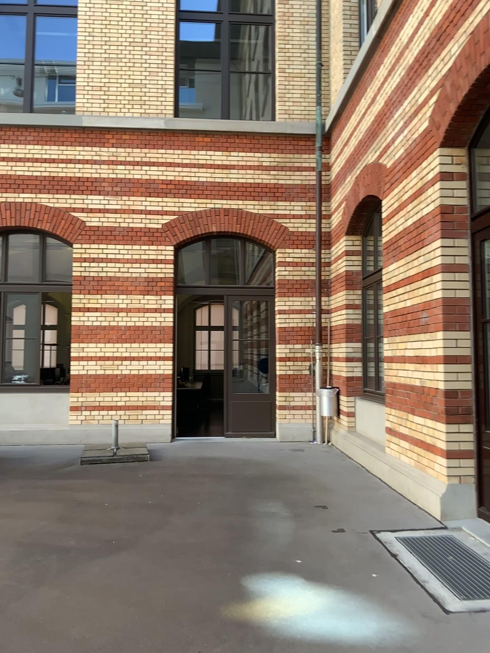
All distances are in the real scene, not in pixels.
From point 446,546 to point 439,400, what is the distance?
132cm

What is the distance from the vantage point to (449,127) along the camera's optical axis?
461 centimetres

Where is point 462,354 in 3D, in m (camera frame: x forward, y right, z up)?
(4.51, 1.79, -0.25)

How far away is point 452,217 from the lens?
183 inches

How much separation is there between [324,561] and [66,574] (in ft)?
5.45

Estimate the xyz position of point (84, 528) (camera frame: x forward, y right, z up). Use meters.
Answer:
(4.29, -1.27, -1.60)

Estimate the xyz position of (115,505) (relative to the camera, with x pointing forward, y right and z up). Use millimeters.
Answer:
(4898, -1180, -1624)

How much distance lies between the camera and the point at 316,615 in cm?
287

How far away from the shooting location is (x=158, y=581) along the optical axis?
10.9 ft

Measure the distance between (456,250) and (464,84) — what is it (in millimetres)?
1292

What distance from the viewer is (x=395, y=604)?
117 inches

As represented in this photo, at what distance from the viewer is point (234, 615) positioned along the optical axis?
9.49ft

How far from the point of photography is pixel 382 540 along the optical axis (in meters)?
3.95

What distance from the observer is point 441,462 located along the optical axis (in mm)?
4750

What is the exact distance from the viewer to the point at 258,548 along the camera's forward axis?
3.86 m
